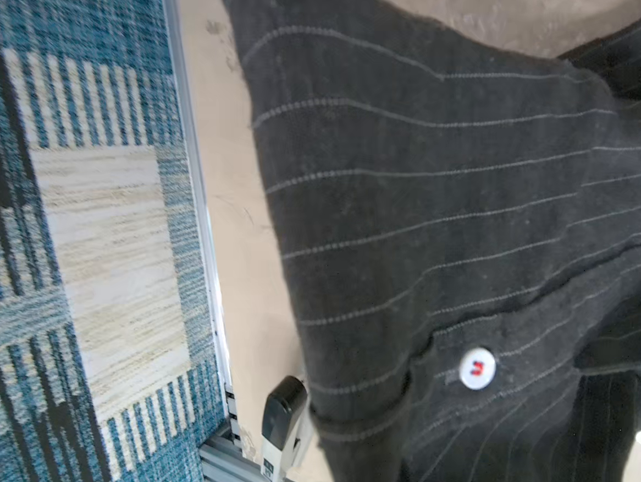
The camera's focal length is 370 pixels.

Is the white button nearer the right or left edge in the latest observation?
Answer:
right
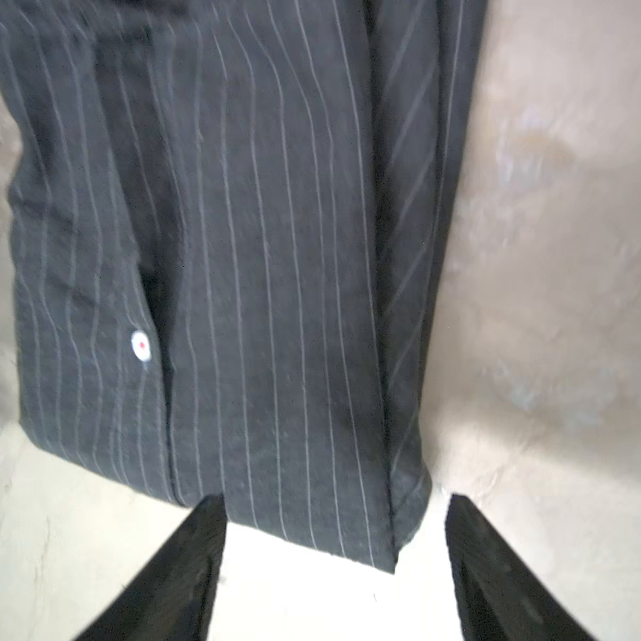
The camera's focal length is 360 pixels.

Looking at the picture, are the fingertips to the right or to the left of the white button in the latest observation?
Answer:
right
